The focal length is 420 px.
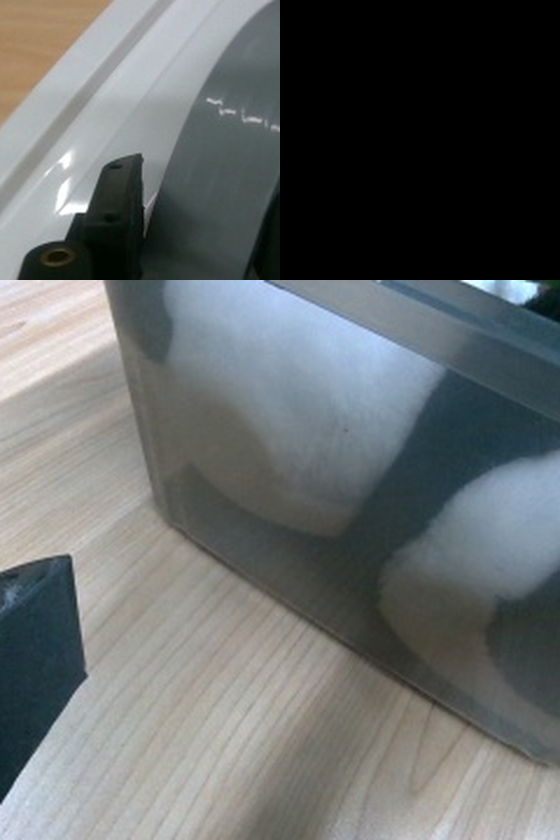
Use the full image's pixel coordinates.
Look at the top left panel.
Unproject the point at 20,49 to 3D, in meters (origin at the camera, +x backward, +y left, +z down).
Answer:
(-0.174, 0.048, -0.037)

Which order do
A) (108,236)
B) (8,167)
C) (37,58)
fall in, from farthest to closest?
(37,58), (8,167), (108,236)

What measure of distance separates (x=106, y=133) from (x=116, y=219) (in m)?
0.072

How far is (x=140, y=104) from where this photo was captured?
15.0 centimetres

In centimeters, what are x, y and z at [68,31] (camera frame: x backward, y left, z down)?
(-17.5, 2.9, -4.4)

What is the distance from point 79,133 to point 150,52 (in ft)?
0.139

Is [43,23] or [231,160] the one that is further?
[43,23]

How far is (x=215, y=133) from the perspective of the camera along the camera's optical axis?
84 millimetres

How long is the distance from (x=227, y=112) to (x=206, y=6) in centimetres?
9.9

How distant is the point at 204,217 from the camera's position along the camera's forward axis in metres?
0.083

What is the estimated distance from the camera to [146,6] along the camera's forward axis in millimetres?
176

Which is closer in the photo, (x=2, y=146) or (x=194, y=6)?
(x=2, y=146)

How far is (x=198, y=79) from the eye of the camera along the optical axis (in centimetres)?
15.2

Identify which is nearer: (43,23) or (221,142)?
(221,142)

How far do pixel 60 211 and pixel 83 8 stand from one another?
91 mm

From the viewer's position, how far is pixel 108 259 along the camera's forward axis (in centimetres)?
7.4

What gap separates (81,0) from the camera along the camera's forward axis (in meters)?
0.183

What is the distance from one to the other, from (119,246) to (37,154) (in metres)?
0.080

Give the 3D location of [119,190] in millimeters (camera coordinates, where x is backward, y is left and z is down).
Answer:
(-85, 4, 11)

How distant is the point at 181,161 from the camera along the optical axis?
0.086 meters

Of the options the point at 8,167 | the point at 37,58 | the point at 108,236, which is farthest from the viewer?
the point at 37,58

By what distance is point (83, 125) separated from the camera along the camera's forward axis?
14.9cm

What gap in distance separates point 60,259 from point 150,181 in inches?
2.03
